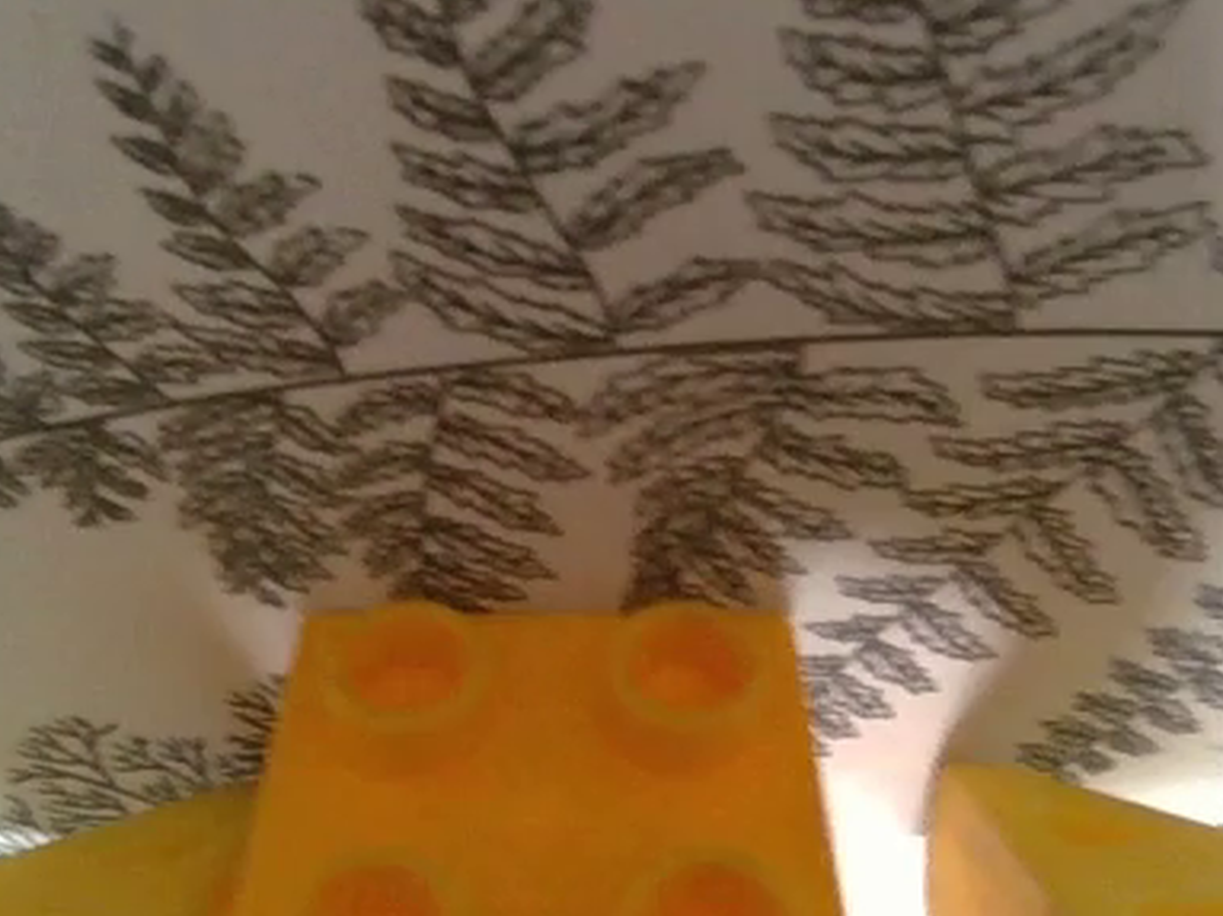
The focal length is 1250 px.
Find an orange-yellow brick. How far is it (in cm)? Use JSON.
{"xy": [502, 773], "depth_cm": 6.9}
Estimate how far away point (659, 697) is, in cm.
7.6
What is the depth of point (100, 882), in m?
0.07
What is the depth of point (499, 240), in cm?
6.3
